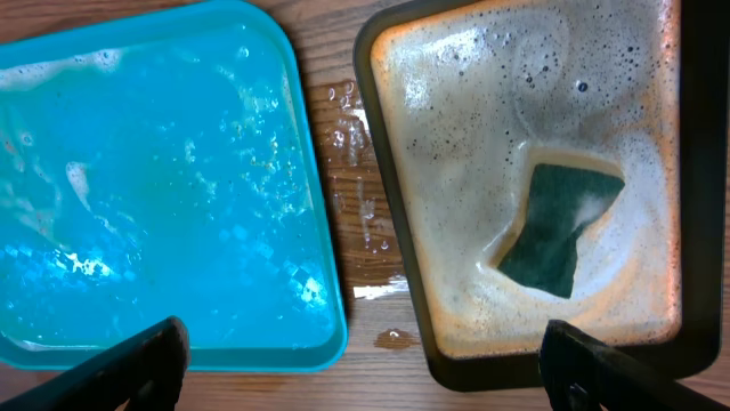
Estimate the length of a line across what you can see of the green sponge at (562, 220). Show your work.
Physical size ≈ 8.3 cm
Edges: (537, 288), (582, 169)
Size in pixels = sqrt((582 - 537)^2 + (288 - 169)^2) = 127 px
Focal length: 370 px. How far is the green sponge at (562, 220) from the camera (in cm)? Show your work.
Depth = focal length * physical size / size in pixels = 370 * 8.3 / 127 = 24.2 cm
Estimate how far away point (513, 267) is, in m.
0.250
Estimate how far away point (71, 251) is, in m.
0.348
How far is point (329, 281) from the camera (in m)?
0.311
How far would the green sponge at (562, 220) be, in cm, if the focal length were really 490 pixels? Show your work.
Depth = focal length * physical size / size in pixels = 490 * 8.3 / 127 = 32.0 cm
